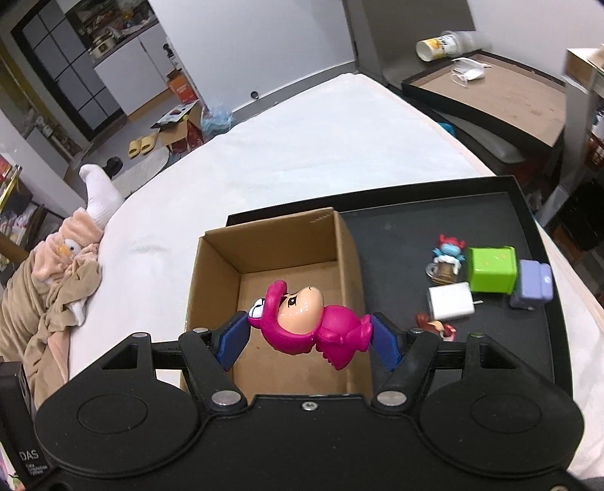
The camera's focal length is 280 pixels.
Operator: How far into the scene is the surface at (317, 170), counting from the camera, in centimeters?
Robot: I'd estimate 44 cm.
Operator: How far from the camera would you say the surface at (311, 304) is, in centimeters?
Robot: It's about 13 cm away.
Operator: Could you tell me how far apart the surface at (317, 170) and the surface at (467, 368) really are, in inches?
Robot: I get 16 in.
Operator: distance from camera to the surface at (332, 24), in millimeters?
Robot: Roughly 1191 mm from the viewpoint.
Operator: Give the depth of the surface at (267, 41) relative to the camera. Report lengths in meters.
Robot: Around 1.16 m.
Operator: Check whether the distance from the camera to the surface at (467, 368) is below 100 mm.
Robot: Yes.
